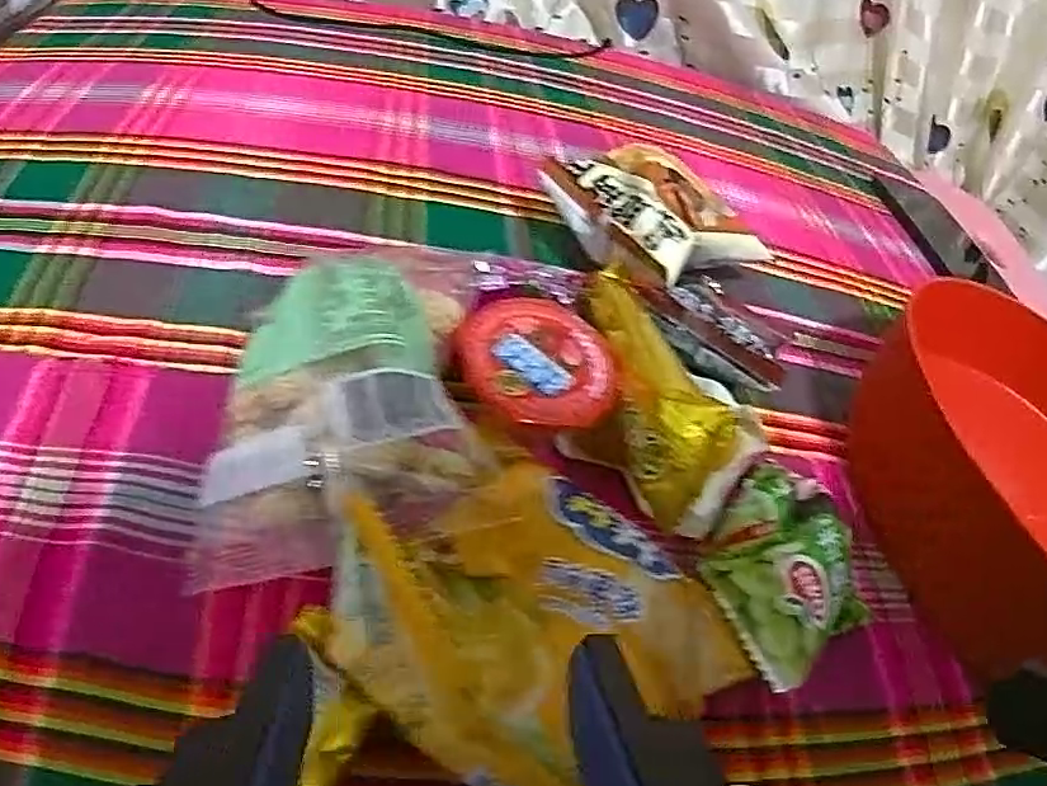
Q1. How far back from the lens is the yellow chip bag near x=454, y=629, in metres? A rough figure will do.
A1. Looks like 0.17m.

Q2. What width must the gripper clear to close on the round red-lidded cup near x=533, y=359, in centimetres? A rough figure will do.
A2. I'd put it at 5cm.

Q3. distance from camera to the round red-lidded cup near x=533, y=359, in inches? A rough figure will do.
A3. Its depth is about 9in.

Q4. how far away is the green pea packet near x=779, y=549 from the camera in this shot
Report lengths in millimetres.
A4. About 199mm.

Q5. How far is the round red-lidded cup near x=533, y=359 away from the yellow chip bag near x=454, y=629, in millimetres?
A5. Roughly 87mm.

